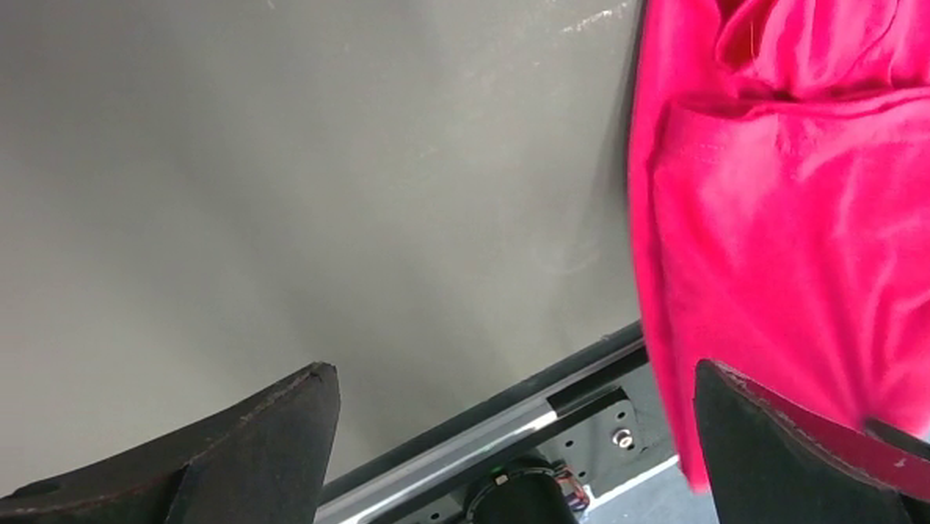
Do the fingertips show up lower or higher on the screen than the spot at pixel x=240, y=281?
lower
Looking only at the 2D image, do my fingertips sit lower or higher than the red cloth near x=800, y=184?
lower
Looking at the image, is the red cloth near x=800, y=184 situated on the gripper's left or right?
right
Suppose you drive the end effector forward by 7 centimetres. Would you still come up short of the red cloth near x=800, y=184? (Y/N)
Y
